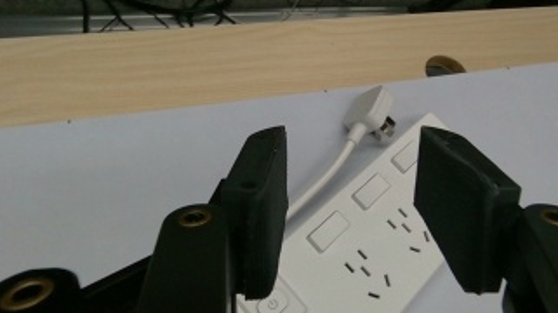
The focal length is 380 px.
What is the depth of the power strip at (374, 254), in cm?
25.1
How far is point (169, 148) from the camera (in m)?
0.279
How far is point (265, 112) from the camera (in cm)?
31.0
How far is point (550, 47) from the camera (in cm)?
45.3
